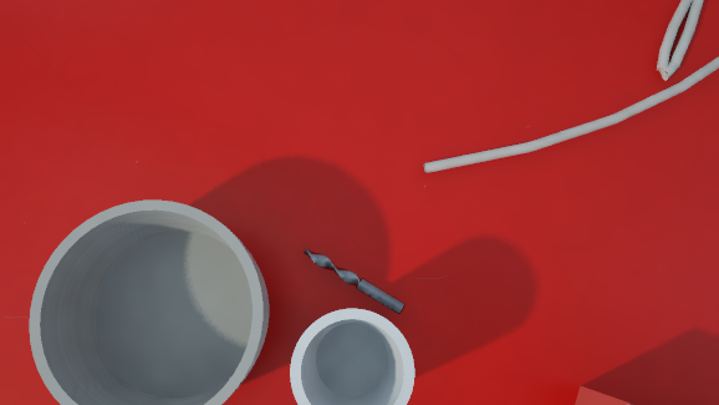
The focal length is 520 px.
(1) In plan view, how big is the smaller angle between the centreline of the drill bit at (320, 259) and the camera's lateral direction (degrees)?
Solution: 31°
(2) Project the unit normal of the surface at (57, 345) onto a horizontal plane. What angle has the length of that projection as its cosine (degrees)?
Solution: 4°
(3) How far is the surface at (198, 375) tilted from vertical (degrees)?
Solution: 90°
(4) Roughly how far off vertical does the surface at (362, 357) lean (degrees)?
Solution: 90°
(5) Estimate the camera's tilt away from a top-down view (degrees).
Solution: 11°
